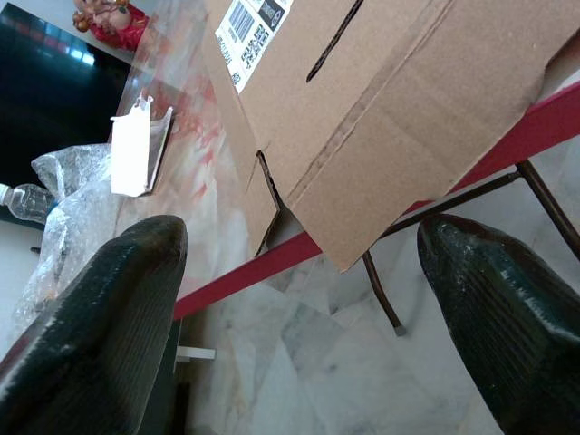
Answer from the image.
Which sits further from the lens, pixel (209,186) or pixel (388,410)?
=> pixel (388,410)
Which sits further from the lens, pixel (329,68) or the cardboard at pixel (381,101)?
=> pixel (329,68)
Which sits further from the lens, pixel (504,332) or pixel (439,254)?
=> pixel (439,254)
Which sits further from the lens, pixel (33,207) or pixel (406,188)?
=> pixel (33,207)
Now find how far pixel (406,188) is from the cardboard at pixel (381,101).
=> ~2.6 centimetres
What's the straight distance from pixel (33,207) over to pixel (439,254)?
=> ~57.5 centimetres
